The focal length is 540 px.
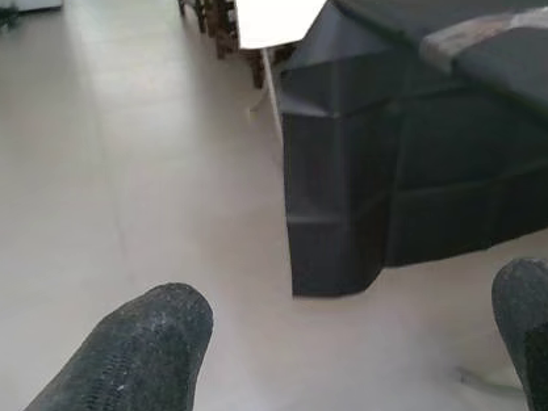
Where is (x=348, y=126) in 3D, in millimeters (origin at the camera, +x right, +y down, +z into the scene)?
(109, -112, 775)

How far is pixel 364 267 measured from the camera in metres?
0.95

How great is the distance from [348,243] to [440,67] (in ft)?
1.44

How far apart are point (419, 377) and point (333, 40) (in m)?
0.61

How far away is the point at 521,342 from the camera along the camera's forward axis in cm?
8.6

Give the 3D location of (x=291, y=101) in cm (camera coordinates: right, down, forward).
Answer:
(2.6, -14.6, 77.5)

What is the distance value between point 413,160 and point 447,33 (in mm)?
437

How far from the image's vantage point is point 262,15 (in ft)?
3.81

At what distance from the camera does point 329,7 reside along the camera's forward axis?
0.69 meters

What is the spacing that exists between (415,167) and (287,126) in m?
0.26

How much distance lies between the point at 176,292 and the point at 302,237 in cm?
78.8

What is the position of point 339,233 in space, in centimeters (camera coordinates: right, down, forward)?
(10.7, 4.5, 86.4)

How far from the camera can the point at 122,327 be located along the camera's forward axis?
3.13 inches

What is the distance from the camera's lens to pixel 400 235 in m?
1.02

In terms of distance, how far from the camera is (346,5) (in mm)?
655

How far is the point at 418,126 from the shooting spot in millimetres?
867

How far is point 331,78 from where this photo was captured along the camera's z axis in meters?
0.72
